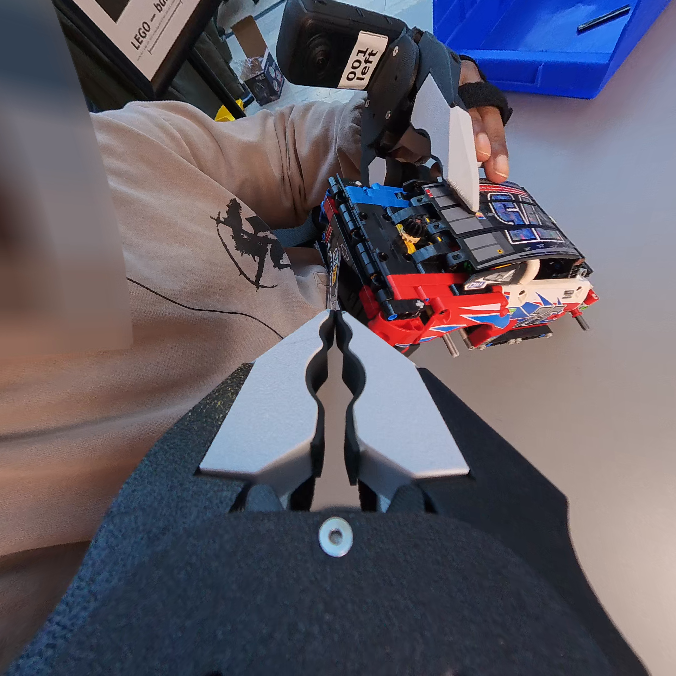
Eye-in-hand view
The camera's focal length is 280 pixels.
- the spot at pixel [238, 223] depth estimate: 0.370 m
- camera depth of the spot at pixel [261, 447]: 0.069 m
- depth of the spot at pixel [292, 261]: 0.489 m
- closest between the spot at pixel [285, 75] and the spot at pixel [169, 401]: the spot at pixel [285, 75]
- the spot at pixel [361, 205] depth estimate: 0.166 m
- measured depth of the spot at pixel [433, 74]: 0.185 m
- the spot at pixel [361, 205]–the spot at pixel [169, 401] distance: 0.253 m
